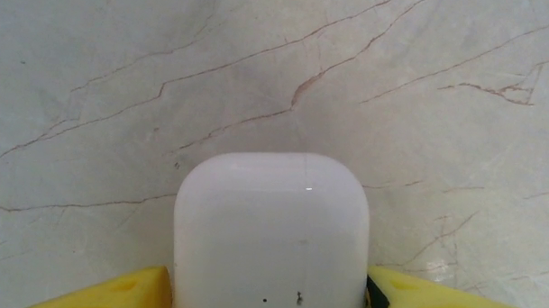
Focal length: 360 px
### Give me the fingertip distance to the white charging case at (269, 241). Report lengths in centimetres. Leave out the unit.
2.3

